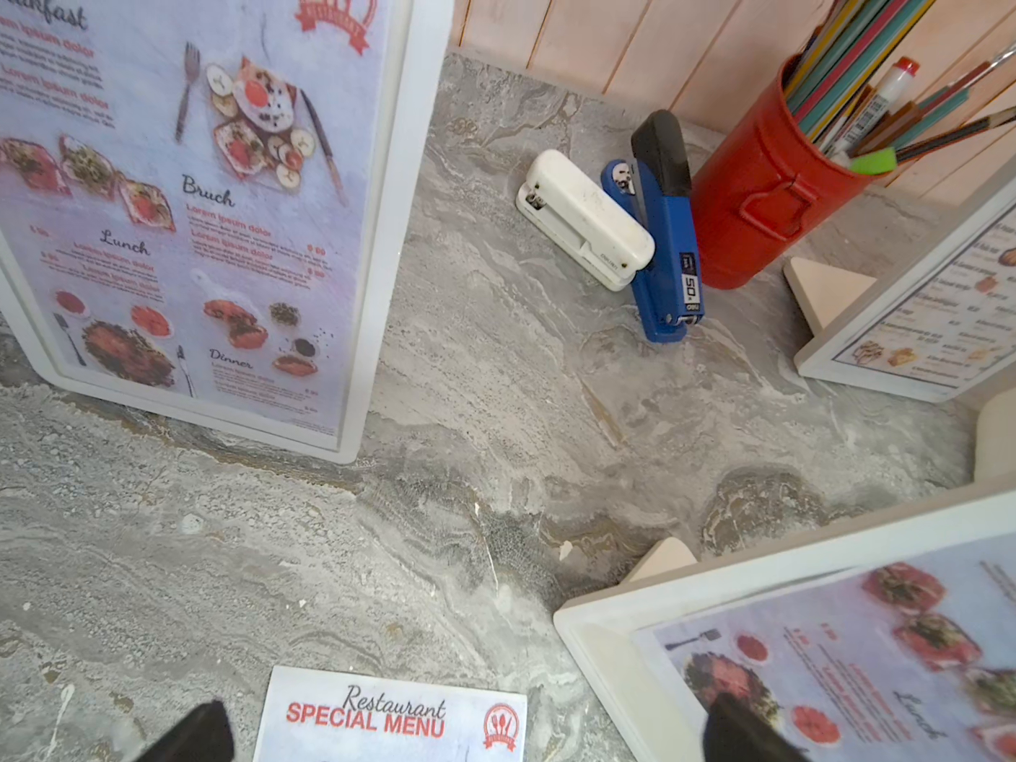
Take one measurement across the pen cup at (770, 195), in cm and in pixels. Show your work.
Actual span ≈ 8.1 cm
Endpoints: (725, 138), (802, 235)
Span in the image = √((802 − 725)² + (235 − 138)²) = 124 px
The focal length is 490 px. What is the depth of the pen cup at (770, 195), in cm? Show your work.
Distance = focal length × actual span / span in the image = 490 × 8.1 / 124 = 32.0 cm
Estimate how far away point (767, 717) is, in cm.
20.3
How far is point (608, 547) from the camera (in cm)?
31.0
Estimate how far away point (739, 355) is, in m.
0.381
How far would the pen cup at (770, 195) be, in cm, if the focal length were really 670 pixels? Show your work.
Distance = focal length × actual span / span in the image = 670 × 8.1 / 124 = 43.8 cm
